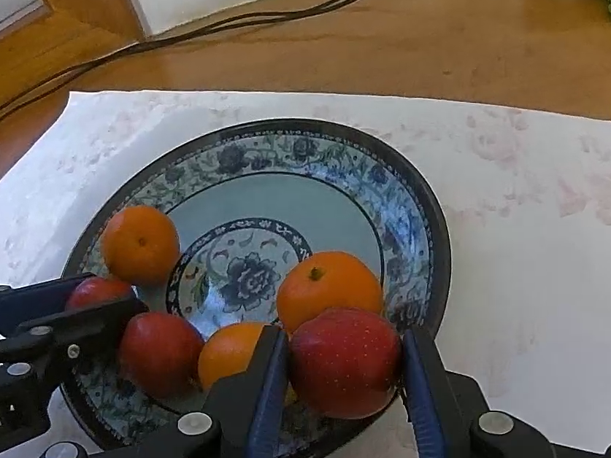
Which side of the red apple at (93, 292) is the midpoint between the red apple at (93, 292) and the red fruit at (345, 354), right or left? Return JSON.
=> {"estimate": "right"}
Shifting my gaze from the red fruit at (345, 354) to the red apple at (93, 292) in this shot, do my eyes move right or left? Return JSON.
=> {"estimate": "left"}
